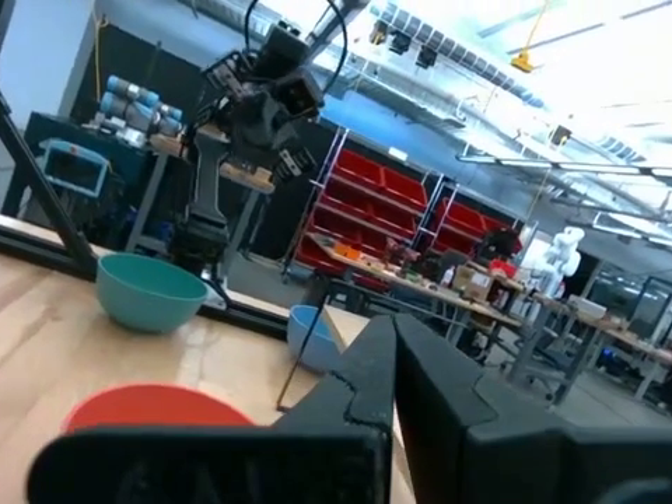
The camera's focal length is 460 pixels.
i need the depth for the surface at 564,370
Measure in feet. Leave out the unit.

13.4

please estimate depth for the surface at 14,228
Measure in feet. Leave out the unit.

2.4

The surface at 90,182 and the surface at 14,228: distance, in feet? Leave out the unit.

6.5

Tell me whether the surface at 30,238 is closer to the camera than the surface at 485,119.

Yes

